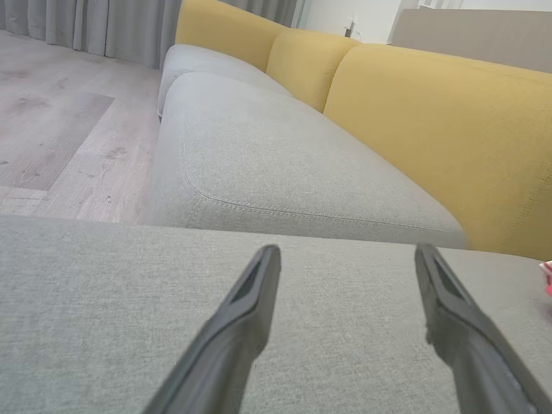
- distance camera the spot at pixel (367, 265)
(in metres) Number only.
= 0.311
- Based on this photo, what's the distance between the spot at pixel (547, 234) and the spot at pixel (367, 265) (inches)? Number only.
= 21.2
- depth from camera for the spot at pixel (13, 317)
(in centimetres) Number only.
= 18.2
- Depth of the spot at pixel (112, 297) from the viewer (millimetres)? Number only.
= 208
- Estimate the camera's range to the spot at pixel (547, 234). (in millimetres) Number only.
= 596
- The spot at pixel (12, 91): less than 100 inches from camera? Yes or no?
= yes
